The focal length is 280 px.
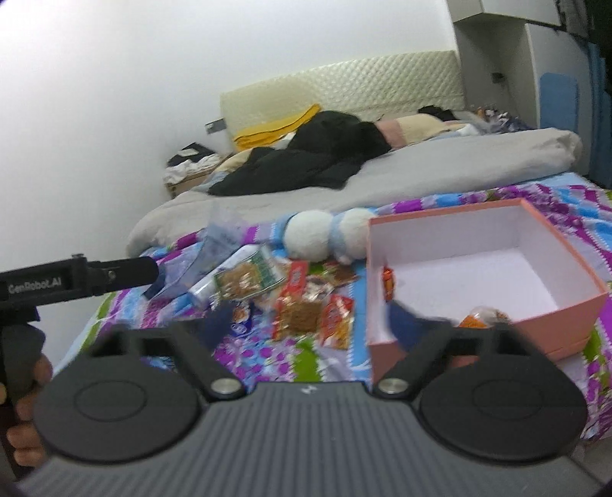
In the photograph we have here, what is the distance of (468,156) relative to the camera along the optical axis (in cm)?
84.5

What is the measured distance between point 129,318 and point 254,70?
196.1 cm

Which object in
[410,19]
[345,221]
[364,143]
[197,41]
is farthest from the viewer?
[197,41]

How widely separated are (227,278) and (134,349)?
20.94 inches

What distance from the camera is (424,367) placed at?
0.207ft

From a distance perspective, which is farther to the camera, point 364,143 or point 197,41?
point 197,41

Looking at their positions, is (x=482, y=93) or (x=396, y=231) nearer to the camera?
(x=396, y=231)

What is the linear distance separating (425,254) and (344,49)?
186.6 cm

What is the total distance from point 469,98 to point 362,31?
0.964 meters

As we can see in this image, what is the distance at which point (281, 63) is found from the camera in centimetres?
185.3

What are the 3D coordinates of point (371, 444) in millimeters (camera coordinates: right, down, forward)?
(11, 37, 40)

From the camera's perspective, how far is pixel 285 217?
72.1 cm

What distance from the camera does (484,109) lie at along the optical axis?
1768 mm

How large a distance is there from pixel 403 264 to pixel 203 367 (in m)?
0.564

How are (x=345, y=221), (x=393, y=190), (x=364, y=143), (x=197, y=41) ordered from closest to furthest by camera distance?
(x=345, y=221), (x=393, y=190), (x=364, y=143), (x=197, y=41)

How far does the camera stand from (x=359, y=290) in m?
0.543

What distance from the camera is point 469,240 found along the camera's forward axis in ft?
1.728

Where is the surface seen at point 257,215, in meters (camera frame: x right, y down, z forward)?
(-0.157, -0.061, 0.843)

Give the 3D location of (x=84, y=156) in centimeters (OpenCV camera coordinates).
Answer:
(-120.3, -42.2, 111.5)

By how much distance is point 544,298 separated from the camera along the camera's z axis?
37.3cm

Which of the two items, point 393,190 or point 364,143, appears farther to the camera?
point 364,143

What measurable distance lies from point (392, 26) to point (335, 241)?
1.962 metres

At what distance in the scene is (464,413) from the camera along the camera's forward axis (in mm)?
43
